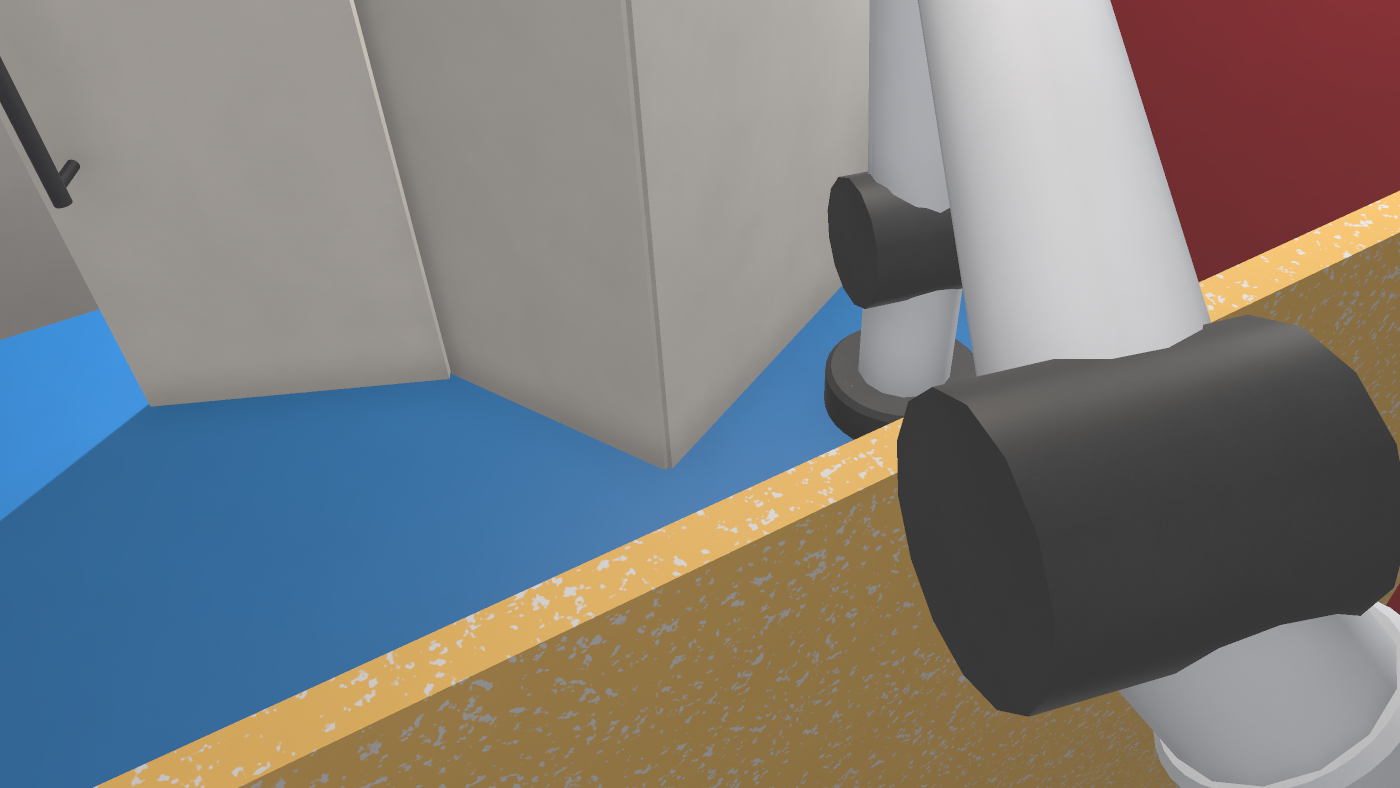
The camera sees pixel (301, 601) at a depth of 66.5 centimetres.
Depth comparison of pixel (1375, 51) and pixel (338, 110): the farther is pixel (1375, 51).
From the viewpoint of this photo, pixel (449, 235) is 71.8 centimetres away.
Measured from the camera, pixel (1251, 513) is 23.8 centimetres away.
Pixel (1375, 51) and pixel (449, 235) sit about 84.7 centimetres from each other.
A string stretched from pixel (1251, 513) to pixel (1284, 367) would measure 4.0 centimetres.
